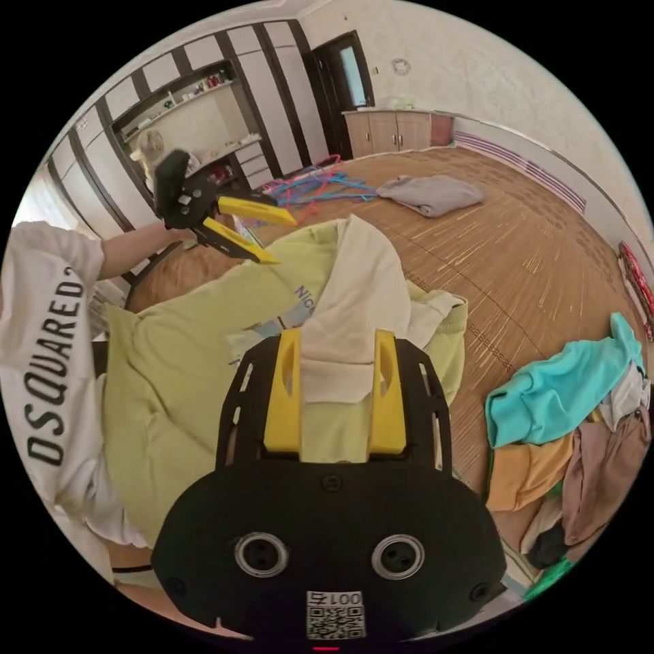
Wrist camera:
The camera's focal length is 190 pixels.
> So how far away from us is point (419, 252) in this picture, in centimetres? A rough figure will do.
41 centimetres.
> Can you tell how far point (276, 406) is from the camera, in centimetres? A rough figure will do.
7 centimetres.
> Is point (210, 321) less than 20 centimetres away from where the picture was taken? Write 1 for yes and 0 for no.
0
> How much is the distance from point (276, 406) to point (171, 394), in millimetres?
344 millimetres.
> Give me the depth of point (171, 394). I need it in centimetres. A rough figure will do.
27 centimetres.
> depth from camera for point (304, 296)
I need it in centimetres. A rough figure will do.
36 centimetres.
